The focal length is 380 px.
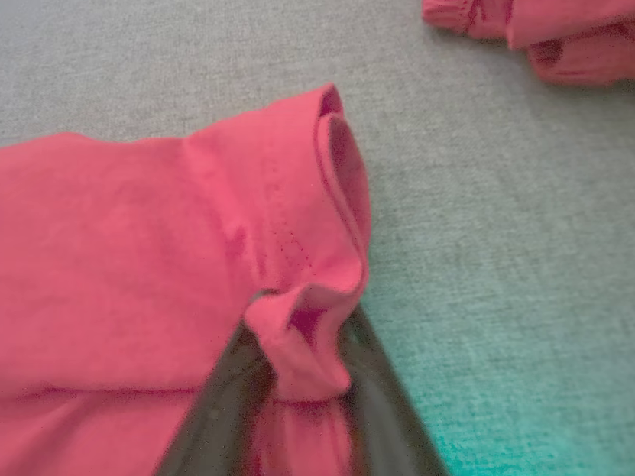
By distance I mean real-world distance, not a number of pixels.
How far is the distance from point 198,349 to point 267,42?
0.127m

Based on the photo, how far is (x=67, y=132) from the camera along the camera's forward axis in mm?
128

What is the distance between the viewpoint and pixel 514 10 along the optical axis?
0.367 ft

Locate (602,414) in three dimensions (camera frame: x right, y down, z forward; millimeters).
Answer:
(64, 39, 82)

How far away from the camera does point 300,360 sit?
0.074m

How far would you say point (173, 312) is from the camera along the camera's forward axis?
9.5cm

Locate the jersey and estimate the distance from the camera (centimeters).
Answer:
[610, 17], 10.4 centimeters

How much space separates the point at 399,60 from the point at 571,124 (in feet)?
0.204

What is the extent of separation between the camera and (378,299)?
9.8cm

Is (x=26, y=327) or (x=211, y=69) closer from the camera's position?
(x=26, y=327)

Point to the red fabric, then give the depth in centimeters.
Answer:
(38, 269), 10.1 centimeters

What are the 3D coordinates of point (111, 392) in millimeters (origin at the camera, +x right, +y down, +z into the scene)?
(-52, 39, 90)

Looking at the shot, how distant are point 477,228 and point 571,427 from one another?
5.3cm

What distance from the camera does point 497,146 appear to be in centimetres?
12.1

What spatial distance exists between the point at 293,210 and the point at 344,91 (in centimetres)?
6.7

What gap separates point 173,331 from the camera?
0.092 meters

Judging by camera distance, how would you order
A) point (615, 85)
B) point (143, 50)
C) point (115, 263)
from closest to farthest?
point (115, 263) → point (615, 85) → point (143, 50)

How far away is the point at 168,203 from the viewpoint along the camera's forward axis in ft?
0.360

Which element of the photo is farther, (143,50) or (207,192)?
(143,50)
